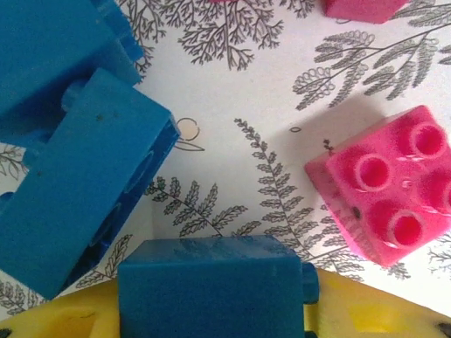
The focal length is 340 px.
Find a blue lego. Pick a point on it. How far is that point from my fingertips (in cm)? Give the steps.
Where the fingertips would meet: at (222, 289), depth: about 9.4 cm
Blue lego: at (57, 225), depth: about 7.1 cm
Ahead = object depth - fingertip depth = 7.1 - 9.4 = -2.3 cm
Right of the fingertips: about -3.5 cm
Down from the fingertips: about -2.2 cm
Distance = sqrt(ahead^2 + right^2 + down^2) = sqrt((-2.3)^2 + (-3.5)^2 + (-2.2)^2) = 4.7 cm
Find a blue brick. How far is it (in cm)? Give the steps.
Position in the image: (210, 306)
Edge pixels: (120, 310), (302, 304)
Span in pixels = sqrt((302 - 120)^2 + (310 - 304)^2) = 182 px
Physical span: about 3.7 cm
Distance = focal length * physical span / span in pixels = 340 * 3.7 / 182 = 6.9 cm
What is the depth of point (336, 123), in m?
0.106
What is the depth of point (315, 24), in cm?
10.8
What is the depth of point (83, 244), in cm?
7.1
